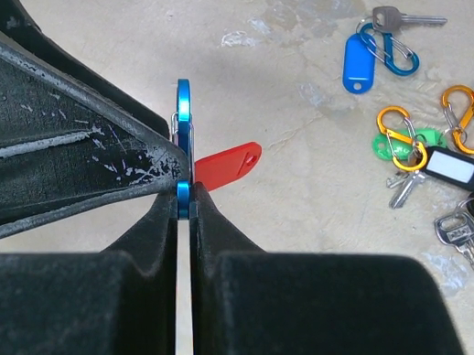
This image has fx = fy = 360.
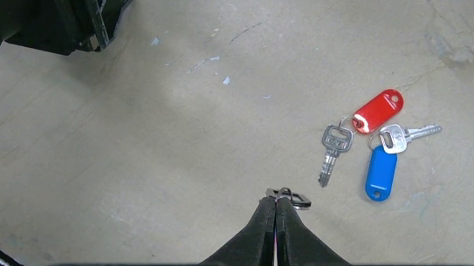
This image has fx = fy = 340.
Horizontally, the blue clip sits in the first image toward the right.
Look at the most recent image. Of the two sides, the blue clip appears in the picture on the right.
